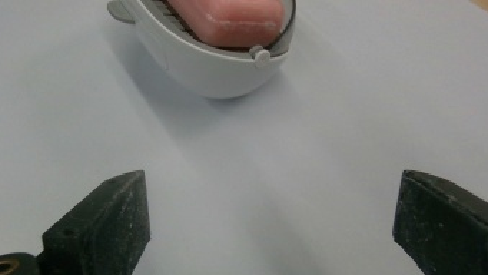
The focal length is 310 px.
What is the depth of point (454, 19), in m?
0.24
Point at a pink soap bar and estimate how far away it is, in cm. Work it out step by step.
Location: (229, 23)
Endpoints: (188, 23), (282, 23)
Size in pixels = 282 - 188 = 94 px
Real size ≈ 5.1 cm
Depth = focal length × real size / size in pixels = 310 × 5.1 / 94 = 16.8 cm
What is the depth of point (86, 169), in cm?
18.7
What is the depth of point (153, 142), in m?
0.19
